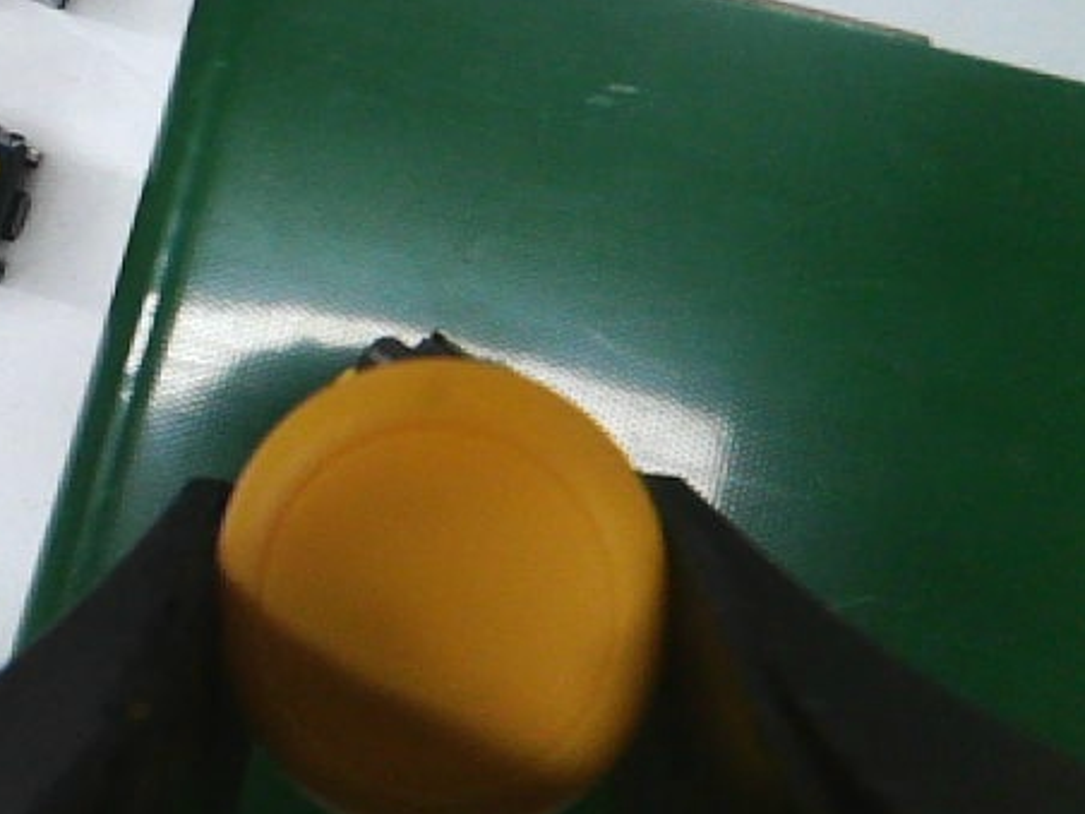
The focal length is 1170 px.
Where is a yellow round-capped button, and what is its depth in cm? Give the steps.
Position in the image: (445, 591)
Endpoints: (227, 623), (666, 573)
Apparent size = √((666 − 227)² + (623 − 573)²) = 442 px
Actual size ≈ 3.8 cm
Depth = focal length × actual size ÷ apparent size = 1170 × 3.8 ÷ 442 = 10.1 cm
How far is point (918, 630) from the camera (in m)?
0.169
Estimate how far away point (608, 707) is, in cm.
9.9
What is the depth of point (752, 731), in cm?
8.2
